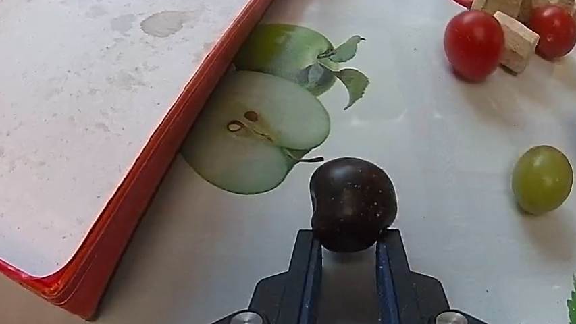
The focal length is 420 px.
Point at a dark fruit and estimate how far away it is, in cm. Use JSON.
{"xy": [353, 195], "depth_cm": 11.3}
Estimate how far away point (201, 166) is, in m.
0.141
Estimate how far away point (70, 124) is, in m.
0.135
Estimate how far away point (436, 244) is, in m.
0.141
